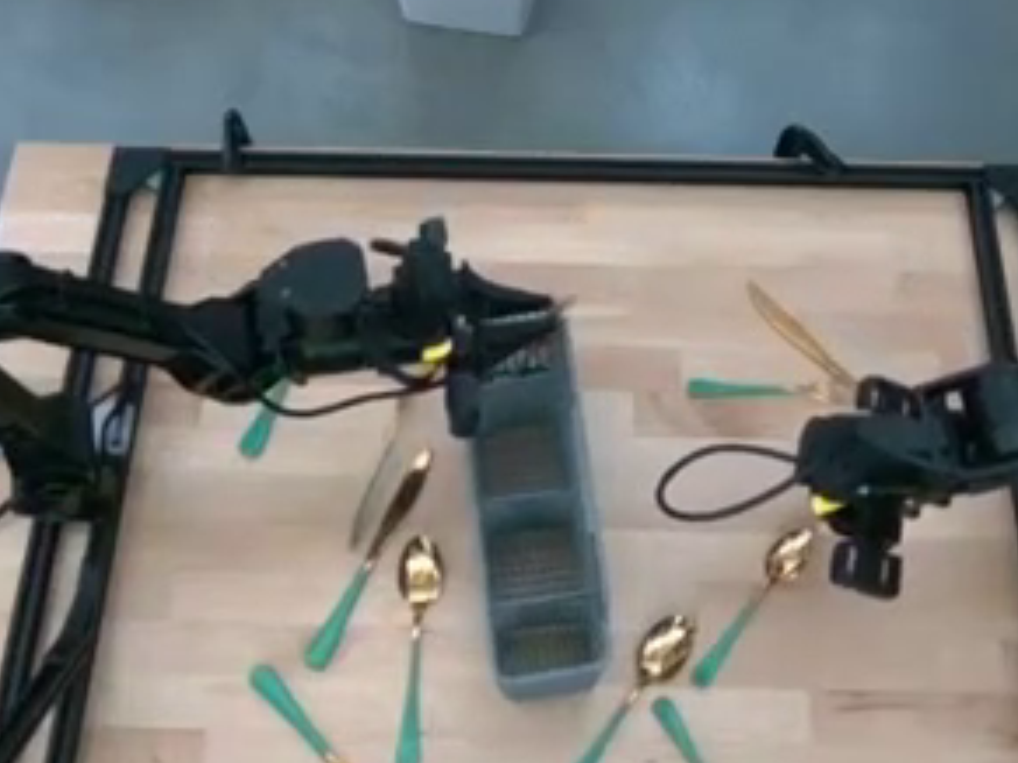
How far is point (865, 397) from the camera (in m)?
0.93
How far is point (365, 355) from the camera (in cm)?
86.1
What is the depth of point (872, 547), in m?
0.87
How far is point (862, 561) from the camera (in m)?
0.87
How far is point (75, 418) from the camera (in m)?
0.91
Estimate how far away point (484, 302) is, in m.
0.91
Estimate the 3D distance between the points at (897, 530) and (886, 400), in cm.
10.6
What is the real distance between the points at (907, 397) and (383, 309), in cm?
43.9
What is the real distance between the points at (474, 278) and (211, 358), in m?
0.21
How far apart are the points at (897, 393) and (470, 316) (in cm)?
36.1
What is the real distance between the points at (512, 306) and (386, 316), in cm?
10.9
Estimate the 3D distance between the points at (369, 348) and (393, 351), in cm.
1.9
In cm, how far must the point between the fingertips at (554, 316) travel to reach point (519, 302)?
3.1
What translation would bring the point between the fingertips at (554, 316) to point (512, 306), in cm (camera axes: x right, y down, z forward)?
-3.4, -0.9, 0.1
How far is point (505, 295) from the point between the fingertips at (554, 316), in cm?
4.4
